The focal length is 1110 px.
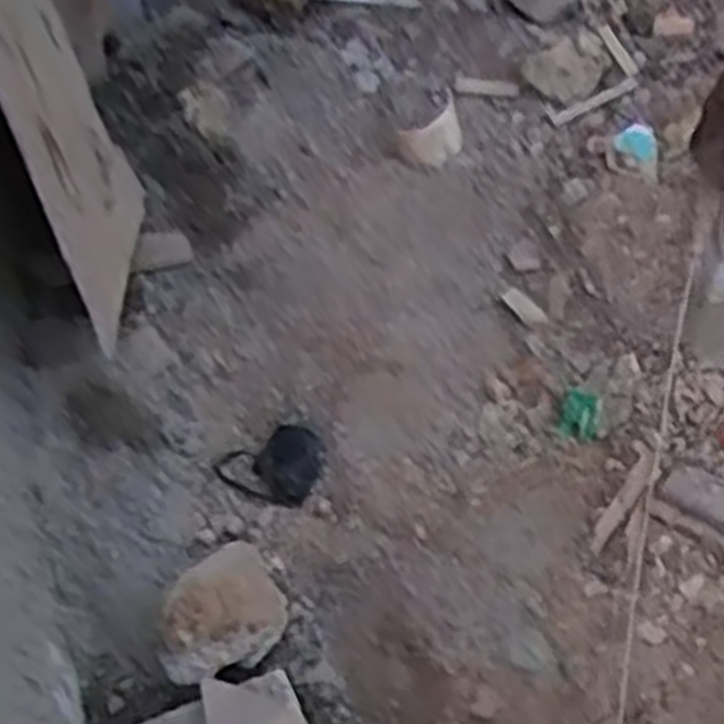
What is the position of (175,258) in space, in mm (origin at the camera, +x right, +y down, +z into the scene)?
(-210, -115, 1280)

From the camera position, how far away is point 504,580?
101.5 cm

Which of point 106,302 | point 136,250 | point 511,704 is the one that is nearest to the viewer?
point 511,704

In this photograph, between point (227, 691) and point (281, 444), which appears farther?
point (281, 444)

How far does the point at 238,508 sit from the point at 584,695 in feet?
1.267

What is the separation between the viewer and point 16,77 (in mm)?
908

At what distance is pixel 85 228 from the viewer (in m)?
1.039

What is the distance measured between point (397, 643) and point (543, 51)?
73.6 cm

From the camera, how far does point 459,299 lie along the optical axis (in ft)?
3.989

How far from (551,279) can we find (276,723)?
0.548m

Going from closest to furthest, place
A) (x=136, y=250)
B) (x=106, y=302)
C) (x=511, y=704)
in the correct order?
(x=511, y=704)
(x=106, y=302)
(x=136, y=250)

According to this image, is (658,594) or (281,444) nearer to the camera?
(658,594)

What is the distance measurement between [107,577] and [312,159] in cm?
55.9

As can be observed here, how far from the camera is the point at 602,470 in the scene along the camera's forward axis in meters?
1.065

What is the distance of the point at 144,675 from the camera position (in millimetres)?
1070

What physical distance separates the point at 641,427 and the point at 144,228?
0.615m

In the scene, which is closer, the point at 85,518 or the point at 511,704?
the point at 511,704

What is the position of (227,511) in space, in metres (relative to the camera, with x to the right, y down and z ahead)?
(-0.135, 0.150, 1.120)

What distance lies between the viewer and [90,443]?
1.120m

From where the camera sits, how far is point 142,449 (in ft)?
3.711

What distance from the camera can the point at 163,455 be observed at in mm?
1136

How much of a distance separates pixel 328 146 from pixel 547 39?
0.307m

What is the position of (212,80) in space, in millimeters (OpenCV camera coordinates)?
(-183, -346, 1409)
